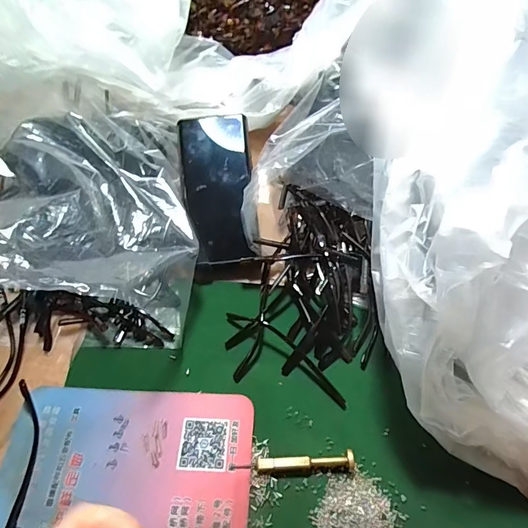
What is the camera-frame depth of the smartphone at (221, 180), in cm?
41.8
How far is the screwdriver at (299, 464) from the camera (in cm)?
30.7
